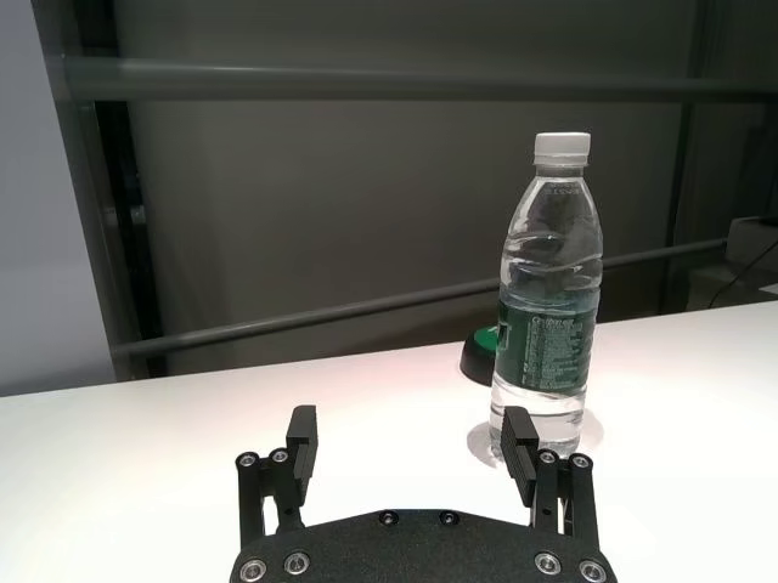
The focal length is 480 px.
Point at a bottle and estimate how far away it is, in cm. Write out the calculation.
Position in the image: (552, 252)
Opposite edges: (539, 435), (561, 134)
Apparent size = sqrt((561 - 539)**2 + (435 - 134)**2) = 302 px
Real size ~ 18.6 cm
Depth = focal length * real size / apparent size = 480 * 18.6 / 302 = 29.6 cm
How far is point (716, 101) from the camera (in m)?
1.019
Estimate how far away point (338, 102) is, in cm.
84.2
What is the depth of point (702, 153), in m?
1.290
